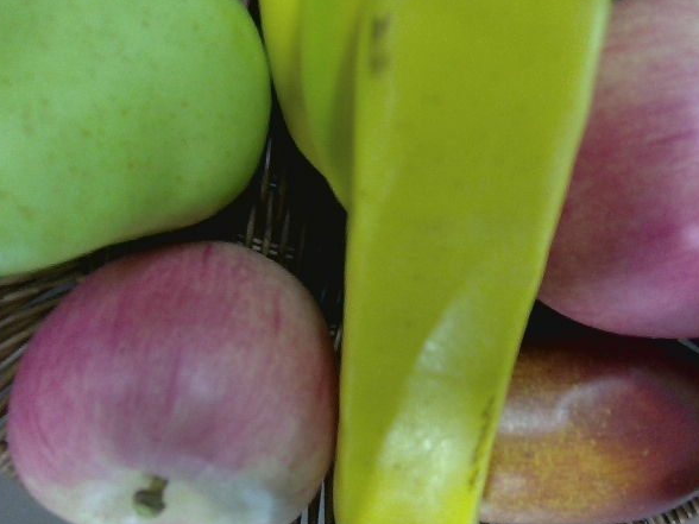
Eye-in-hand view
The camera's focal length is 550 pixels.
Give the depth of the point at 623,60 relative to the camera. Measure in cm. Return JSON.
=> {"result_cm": 10.8}
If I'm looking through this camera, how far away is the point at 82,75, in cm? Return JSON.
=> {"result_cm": 9.2}
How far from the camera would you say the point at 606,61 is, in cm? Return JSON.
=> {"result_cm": 11.0}
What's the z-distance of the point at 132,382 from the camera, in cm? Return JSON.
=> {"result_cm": 11.5}
